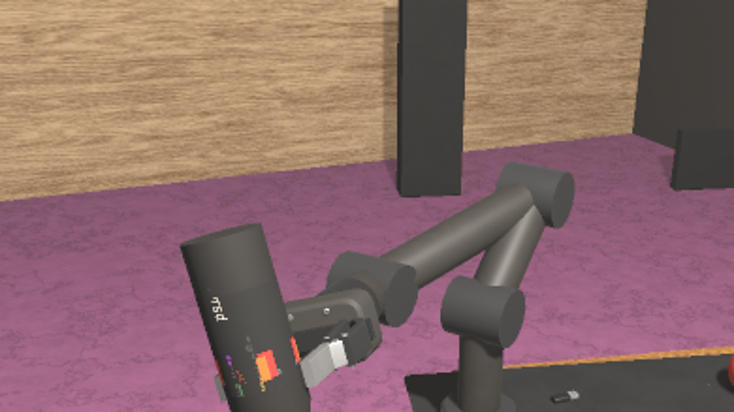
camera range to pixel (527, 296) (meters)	2.907
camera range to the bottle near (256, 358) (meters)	0.675
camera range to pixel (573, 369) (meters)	1.203
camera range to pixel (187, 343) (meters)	2.621
